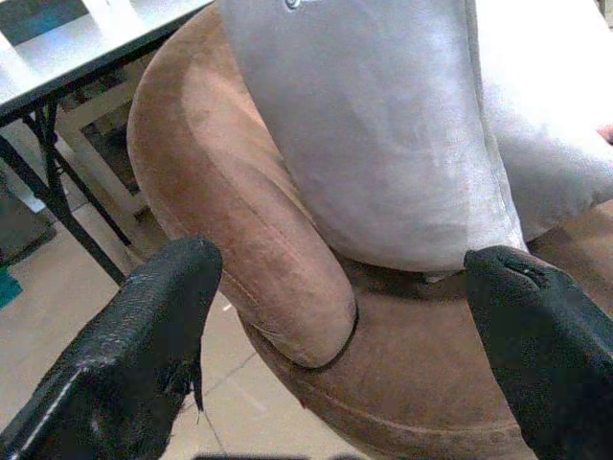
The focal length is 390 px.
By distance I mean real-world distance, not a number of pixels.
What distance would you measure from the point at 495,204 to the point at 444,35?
16.6 centimetres

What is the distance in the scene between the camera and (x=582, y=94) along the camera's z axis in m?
0.558

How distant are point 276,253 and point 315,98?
0.162m

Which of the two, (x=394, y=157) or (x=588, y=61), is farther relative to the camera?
(x=588, y=61)

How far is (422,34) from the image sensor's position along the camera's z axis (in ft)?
0.922

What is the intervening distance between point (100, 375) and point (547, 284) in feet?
0.257

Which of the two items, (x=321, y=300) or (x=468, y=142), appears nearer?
(x=468, y=142)

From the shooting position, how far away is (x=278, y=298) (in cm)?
40.3

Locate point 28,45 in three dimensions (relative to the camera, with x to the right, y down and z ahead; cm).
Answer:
(-69.5, -45.1, 95.5)

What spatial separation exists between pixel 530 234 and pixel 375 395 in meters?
0.272

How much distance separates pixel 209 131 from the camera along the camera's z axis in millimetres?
475

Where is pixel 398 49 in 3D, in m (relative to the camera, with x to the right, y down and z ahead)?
(0.063, -0.132, 0.287)

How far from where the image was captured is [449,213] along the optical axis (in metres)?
0.361

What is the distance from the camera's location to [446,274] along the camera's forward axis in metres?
0.527

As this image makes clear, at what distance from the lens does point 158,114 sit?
0.490m

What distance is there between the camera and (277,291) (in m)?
0.401

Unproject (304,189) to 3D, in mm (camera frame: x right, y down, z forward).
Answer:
(-9, -43, 422)

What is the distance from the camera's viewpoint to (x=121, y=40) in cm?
68.9

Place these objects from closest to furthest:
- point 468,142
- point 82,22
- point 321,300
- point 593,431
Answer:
point 593,431 → point 468,142 → point 321,300 → point 82,22

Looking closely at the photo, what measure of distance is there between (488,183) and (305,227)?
20.0 centimetres

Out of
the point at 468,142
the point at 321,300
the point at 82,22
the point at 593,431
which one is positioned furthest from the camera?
the point at 82,22

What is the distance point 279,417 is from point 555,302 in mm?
874
